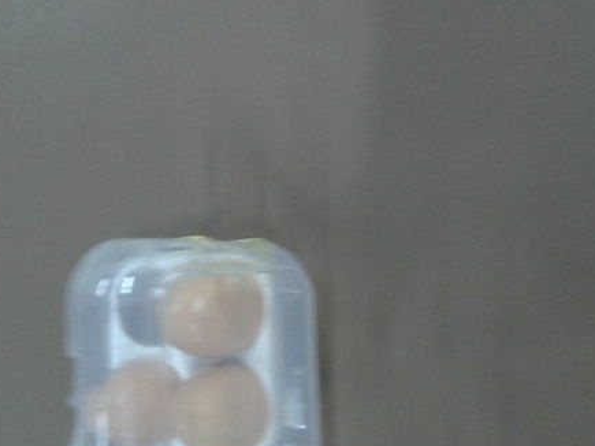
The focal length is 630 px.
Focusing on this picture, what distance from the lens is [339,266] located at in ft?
1.007

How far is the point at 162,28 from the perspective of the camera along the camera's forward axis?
1.188 ft

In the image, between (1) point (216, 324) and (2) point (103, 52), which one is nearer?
(1) point (216, 324)

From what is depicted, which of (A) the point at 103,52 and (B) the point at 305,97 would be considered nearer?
(B) the point at 305,97

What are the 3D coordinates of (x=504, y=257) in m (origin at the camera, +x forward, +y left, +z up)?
(0.273, -0.091, -0.015)

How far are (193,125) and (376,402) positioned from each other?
0.176 metres

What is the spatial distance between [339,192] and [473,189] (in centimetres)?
6.5

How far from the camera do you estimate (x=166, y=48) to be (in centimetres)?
36.0

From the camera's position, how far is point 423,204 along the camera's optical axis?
0.954 feet

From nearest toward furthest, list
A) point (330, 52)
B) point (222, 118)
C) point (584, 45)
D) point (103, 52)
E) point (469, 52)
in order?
point (584, 45) < point (469, 52) < point (330, 52) < point (222, 118) < point (103, 52)

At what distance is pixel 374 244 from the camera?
0.300 metres

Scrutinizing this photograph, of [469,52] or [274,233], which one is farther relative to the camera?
[274,233]

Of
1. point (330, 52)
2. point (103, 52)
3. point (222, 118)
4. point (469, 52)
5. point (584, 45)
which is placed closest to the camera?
point (584, 45)

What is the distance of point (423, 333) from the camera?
287mm

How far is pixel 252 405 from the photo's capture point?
0.926 ft

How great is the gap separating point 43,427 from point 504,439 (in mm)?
274

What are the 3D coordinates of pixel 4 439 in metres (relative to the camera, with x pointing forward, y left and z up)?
(0.400, 0.184, -0.136)

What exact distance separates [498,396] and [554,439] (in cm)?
2.9

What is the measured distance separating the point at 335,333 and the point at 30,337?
204 millimetres

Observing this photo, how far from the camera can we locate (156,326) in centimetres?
31.5

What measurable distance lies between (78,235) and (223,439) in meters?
0.166

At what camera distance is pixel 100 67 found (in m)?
0.380

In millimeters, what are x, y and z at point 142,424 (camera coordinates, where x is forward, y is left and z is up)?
(286, 70, -91)
